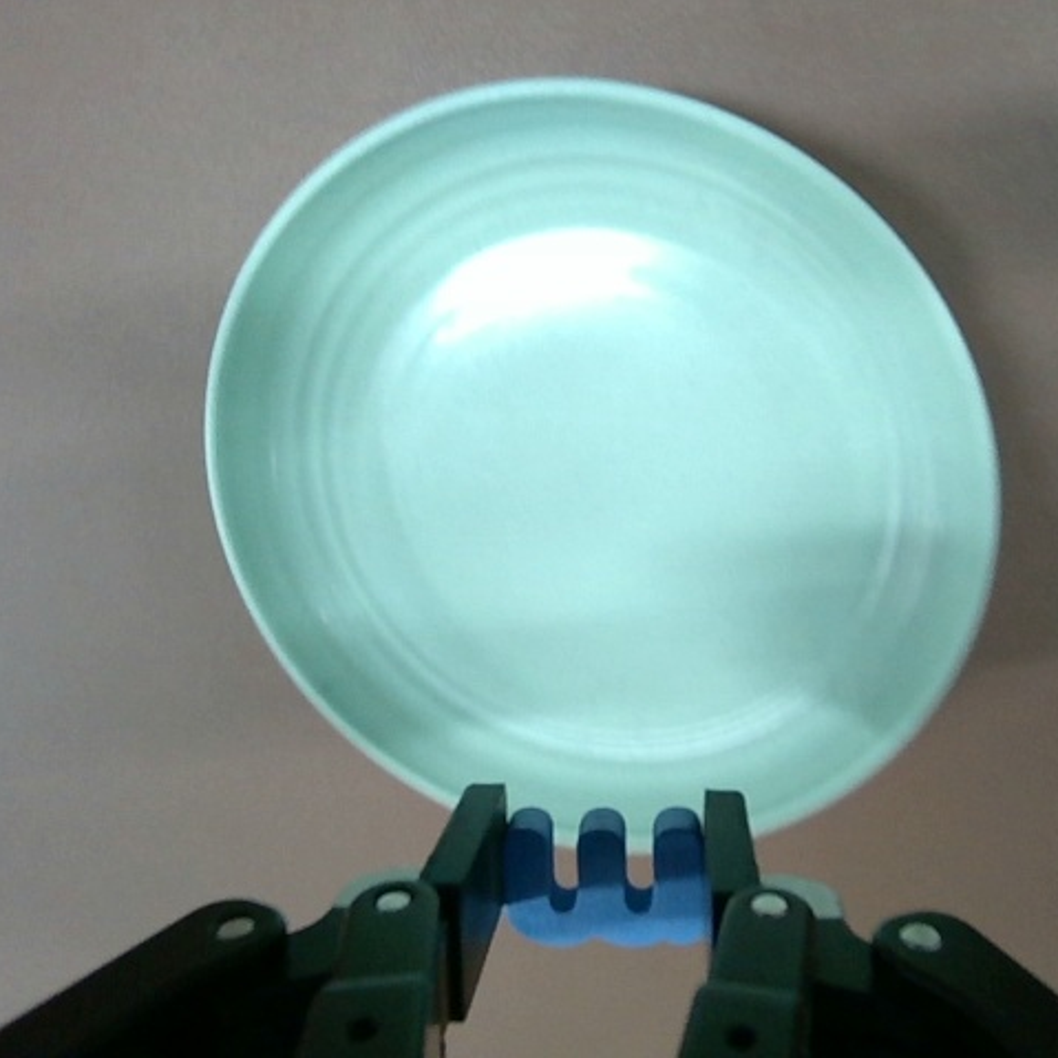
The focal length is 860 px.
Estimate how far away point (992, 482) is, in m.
0.189
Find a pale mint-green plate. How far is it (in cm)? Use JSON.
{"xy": [601, 462], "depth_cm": 22.8}
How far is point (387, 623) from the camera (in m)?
0.255
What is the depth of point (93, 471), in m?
0.265
